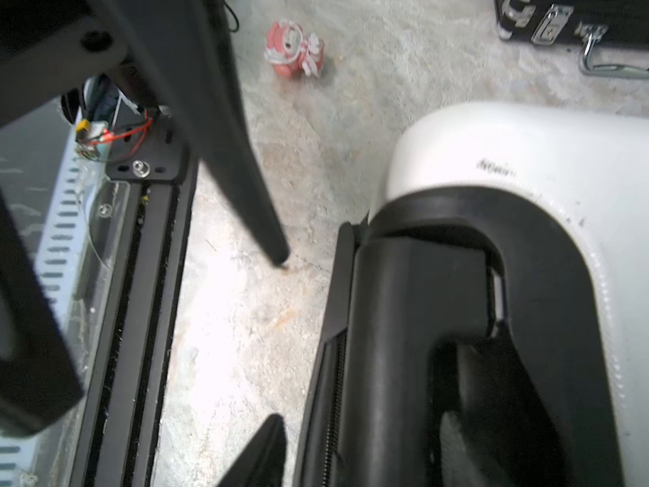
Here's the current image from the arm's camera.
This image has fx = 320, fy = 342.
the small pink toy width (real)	0.059 metres.
